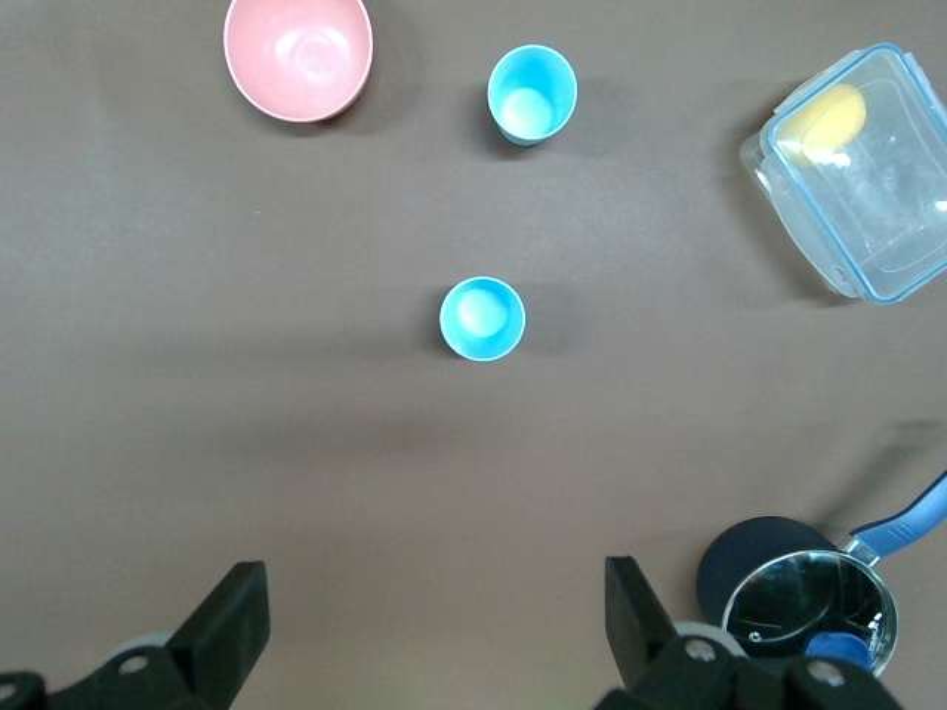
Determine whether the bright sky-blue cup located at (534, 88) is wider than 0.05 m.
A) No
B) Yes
B
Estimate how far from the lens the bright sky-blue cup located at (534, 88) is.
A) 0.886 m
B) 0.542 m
B
